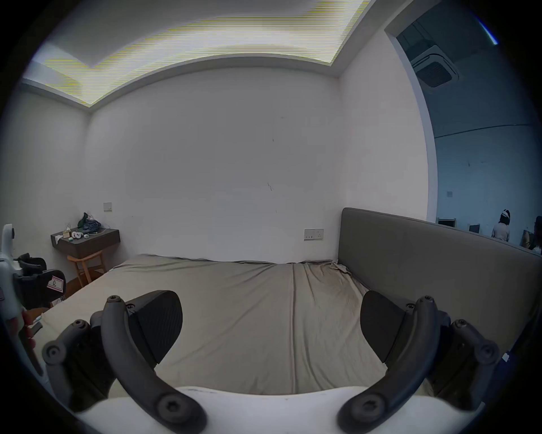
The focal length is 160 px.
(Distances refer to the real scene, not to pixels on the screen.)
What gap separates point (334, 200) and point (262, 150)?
75.0 cm

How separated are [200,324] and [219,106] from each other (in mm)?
1555

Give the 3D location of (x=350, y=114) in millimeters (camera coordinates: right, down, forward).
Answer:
(710, -913, 1125)

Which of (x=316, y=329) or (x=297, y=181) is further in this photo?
(x=297, y=181)

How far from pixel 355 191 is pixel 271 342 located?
47.87 inches

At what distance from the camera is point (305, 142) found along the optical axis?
4.061 ft

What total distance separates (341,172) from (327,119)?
50.3 cm

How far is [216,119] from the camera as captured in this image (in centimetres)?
115.1

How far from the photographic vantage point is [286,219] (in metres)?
1.319

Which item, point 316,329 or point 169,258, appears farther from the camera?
point 169,258

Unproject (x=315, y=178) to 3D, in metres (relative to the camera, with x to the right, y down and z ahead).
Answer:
(0.375, -0.330, 1.287)

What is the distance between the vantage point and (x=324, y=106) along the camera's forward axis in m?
1.197

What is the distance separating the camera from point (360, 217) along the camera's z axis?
104.3 centimetres

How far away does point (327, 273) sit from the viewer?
115.1cm

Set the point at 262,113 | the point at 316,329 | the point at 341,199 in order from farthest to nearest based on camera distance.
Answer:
the point at 341,199
the point at 262,113
the point at 316,329

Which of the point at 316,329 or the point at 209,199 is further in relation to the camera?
the point at 209,199

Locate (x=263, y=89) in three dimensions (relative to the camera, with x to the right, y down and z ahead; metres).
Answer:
(-0.069, -1.142, 1.137)

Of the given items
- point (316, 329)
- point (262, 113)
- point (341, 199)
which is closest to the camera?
point (316, 329)

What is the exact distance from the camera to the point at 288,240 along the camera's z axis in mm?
1345

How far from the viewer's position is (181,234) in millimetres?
1266

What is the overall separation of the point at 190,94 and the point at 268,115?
2.593ft

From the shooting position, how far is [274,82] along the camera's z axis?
1.131 meters

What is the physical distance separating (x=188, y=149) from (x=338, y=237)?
5.003ft
